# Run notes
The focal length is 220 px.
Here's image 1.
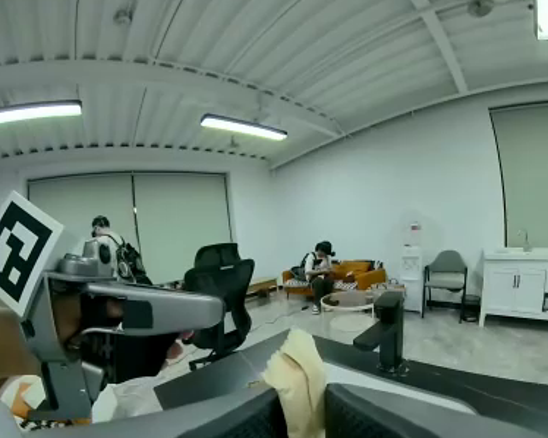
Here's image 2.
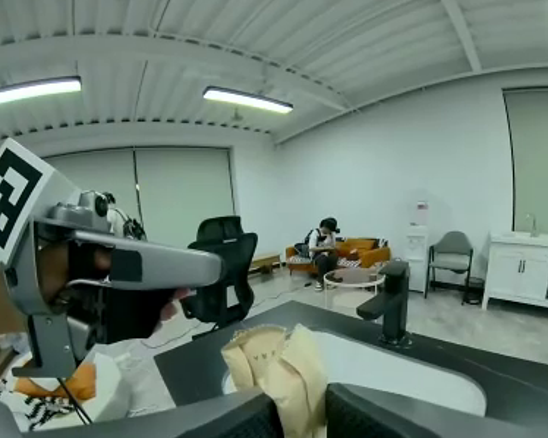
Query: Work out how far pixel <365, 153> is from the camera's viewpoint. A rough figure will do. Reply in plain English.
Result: Pixel <365, 153> sits about 12 ft away.
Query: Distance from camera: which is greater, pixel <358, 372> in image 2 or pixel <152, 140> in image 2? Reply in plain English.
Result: The more distant is pixel <152, 140> in image 2.
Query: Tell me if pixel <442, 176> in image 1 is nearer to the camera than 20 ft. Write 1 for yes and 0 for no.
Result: 1
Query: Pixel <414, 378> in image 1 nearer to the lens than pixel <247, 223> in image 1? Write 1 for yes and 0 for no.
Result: 1
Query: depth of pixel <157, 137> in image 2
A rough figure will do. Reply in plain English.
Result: It's 13 ft away.
